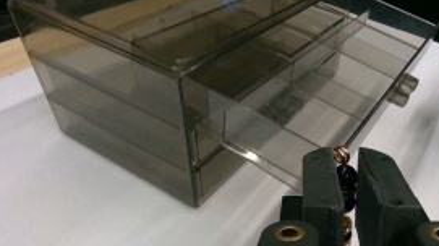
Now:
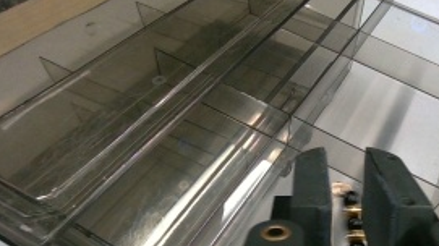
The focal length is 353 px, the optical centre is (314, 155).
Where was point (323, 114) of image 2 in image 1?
[314, 99]
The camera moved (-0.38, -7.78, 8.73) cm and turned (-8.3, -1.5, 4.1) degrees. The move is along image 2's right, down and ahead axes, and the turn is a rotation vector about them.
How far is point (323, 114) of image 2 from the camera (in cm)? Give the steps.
Match in image 1: (314, 99)
Lens distortion: small
Without the rotation = (314, 99) rotated by (8.3, 1.5, -4.1) degrees = (317, 45)
Disparity in y = 45 − 114 = -69 px
Pixels from centre = 45 − 155 = -110 px
Depth = (focal length × move down − pixels from centre × move ahead) ÷ disparity = (353 × (-7.78) − (-110) × 8.73) ÷ (-69) = (-2746.34 − (-960.3)) ÷ (-69) = -1786.04 ÷ (-69) = 25.9 cm
